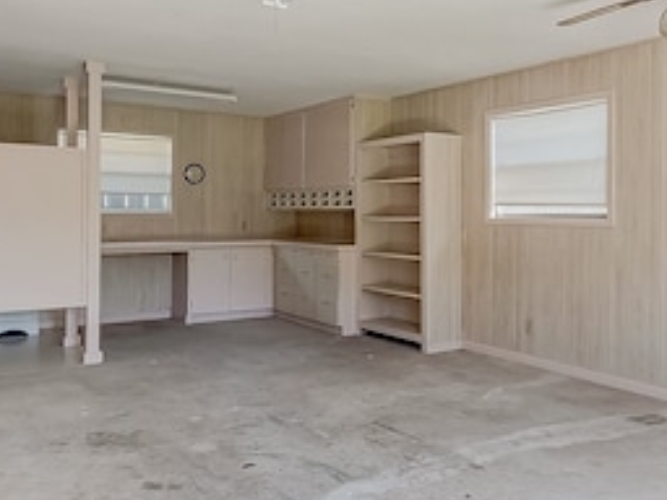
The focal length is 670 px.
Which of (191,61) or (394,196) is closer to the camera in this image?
(191,61)

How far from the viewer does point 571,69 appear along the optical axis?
524 centimetres

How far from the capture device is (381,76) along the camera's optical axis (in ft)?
20.4

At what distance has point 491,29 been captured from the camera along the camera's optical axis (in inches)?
177

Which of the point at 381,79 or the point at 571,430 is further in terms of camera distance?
the point at 381,79

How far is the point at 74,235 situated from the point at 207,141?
3.34 m

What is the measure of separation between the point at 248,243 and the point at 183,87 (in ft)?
6.82

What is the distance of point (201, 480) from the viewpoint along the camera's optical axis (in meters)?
3.36

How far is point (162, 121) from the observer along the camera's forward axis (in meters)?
8.39

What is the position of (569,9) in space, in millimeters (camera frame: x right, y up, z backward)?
(1476, 1506, -3971)

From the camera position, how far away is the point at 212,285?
317 inches

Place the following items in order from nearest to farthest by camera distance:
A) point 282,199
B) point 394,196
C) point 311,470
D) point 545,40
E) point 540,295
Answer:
point 311,470
point 545,40
point 540,295
point 394,196
point 282,199

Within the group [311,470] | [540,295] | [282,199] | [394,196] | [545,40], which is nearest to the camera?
[311,470]

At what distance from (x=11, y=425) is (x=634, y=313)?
4.24 meters

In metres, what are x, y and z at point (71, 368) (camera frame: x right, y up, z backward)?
(-2.13, -0.96, -5.77)

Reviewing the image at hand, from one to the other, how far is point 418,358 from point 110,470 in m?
3.17

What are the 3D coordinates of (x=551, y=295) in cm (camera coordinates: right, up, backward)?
(185, -37, -552)

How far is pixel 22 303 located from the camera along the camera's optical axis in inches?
219

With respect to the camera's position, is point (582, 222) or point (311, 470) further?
point (582, 222)

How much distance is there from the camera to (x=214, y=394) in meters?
4.91

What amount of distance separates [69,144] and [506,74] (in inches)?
160

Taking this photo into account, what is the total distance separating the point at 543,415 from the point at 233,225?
561 centimetres

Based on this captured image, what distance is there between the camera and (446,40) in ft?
15.8
